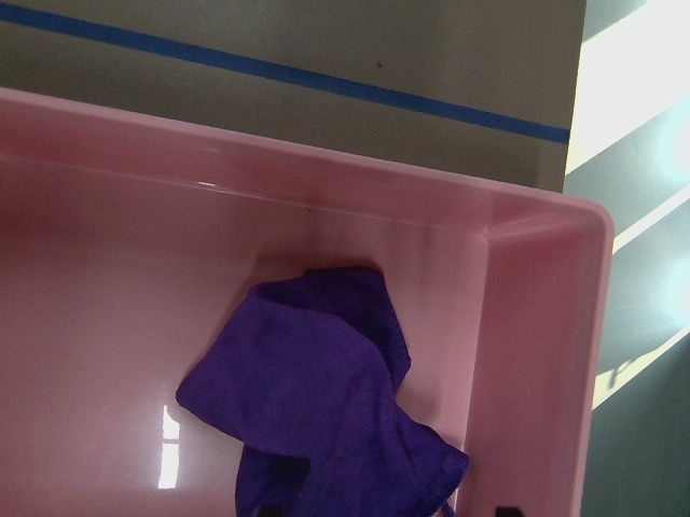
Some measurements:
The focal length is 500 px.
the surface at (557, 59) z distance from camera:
350 millimeters.
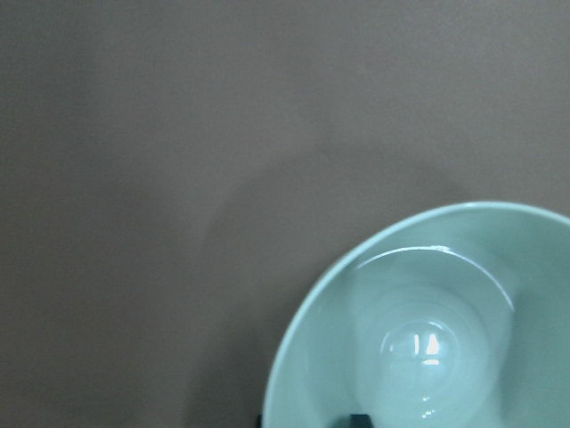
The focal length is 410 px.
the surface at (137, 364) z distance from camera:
148 millimeters.
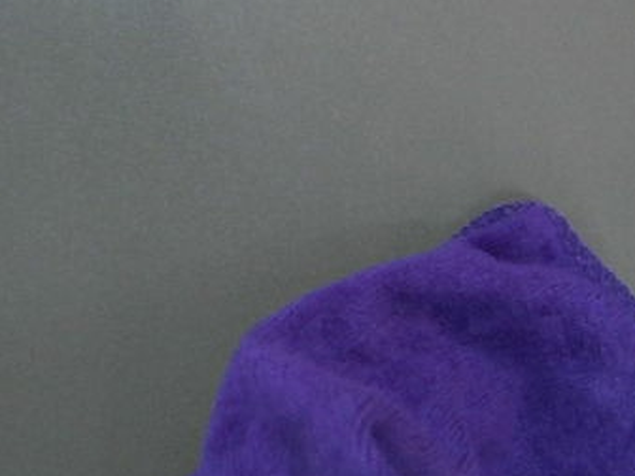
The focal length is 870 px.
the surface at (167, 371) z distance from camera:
204 millimeters.
